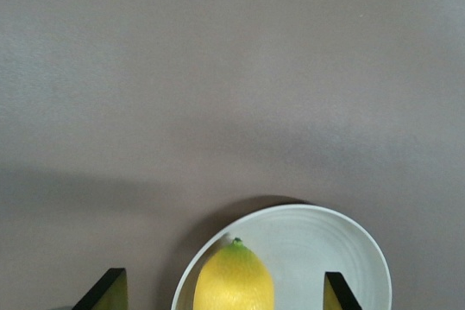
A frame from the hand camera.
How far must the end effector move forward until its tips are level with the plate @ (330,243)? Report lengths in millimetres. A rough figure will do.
132 mm

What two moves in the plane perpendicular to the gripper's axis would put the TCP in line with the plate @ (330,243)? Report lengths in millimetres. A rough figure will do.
right 85 mm / down 23 mm

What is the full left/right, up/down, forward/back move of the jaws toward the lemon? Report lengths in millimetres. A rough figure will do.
right 1 mm / down 42 mm / forward 64 mm

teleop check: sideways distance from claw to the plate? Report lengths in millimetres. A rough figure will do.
right 85 mm

